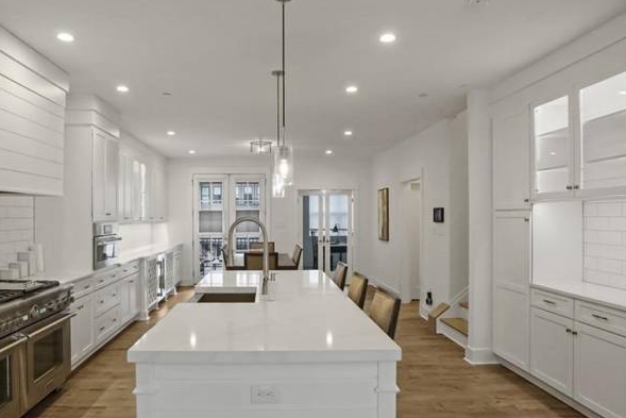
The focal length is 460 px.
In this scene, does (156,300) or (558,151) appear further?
(156,300)

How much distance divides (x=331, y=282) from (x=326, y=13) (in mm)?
1810

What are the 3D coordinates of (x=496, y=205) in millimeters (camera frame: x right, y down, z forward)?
(1633, -26, 4296)

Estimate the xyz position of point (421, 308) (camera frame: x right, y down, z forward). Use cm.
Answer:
(150, 140, 659)

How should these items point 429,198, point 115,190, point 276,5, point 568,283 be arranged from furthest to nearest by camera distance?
1. point 429,198
2. point 115,190
3. point 568,283
4. point 276,5

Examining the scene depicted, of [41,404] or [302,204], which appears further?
[302,204]

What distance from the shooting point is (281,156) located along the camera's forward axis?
3240 mm

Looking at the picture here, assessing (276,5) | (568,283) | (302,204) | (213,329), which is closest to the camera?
(213,329)

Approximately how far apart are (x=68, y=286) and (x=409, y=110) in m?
3.91

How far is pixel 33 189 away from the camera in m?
3.24

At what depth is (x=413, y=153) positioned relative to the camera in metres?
6.95

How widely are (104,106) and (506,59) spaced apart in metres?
3.75

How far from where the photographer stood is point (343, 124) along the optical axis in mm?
6027

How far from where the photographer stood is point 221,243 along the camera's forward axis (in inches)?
352

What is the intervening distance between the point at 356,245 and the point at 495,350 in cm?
504

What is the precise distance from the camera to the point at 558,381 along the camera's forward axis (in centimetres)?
346

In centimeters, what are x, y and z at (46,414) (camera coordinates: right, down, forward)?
(-187, 144, 306)

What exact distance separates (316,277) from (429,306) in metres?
3.14

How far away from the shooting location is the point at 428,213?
638 centimetres

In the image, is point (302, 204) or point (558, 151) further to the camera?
point (302, 204)

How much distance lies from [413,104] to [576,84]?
74.9 inches

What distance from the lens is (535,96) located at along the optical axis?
3.76 metres

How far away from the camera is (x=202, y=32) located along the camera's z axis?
2914mm
